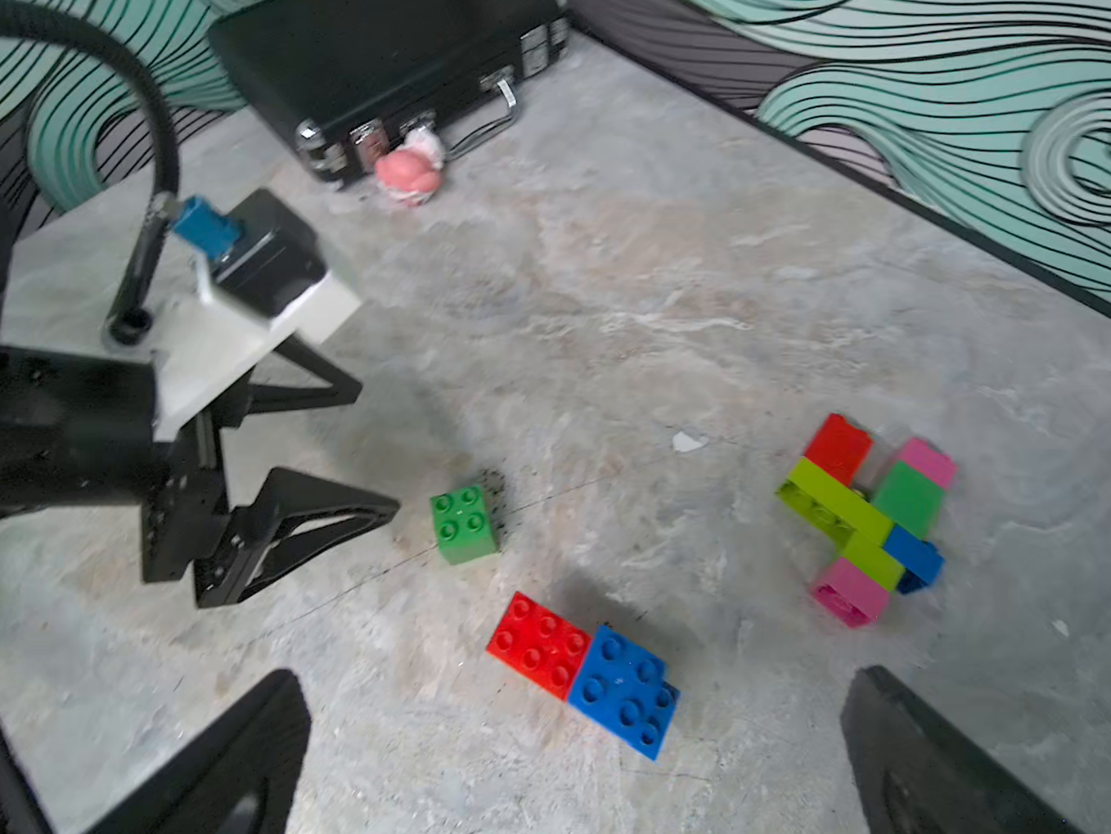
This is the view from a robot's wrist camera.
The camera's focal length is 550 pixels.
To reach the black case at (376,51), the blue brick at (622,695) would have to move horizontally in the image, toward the left.
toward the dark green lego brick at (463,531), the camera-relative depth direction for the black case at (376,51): closer
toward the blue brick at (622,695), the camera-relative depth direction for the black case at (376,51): closer
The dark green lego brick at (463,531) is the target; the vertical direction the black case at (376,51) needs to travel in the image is down.
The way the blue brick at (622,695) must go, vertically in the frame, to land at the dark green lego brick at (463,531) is up.
